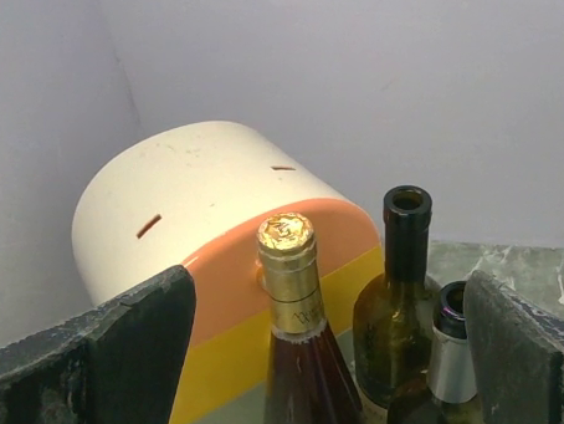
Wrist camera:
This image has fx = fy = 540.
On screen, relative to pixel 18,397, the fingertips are higher.
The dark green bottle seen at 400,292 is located 21.0 centimeters from the end effector's fingertips.
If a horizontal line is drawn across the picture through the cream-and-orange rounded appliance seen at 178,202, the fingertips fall below it.
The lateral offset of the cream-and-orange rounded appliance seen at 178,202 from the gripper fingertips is 12.4 centimeters to the left.
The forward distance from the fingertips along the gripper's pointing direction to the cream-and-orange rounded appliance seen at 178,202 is 17.9 centimeters.
